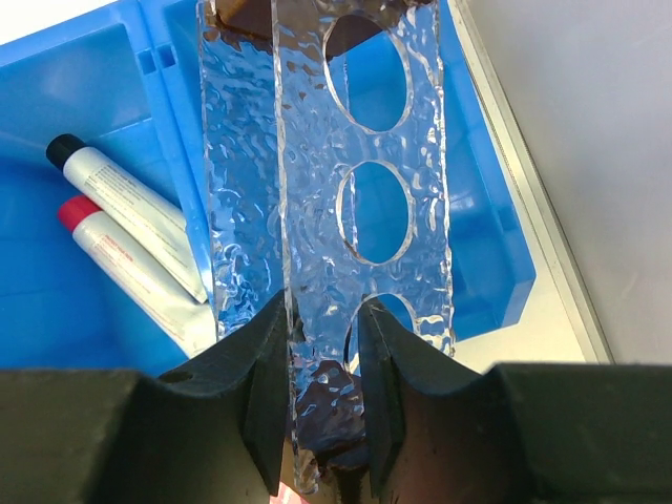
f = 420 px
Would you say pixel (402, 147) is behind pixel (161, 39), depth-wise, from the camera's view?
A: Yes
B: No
B

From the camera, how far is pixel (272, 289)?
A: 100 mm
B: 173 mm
B

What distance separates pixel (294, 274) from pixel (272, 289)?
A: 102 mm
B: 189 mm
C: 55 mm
C

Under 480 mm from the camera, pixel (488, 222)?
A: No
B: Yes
B

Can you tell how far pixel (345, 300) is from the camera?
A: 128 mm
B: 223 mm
A

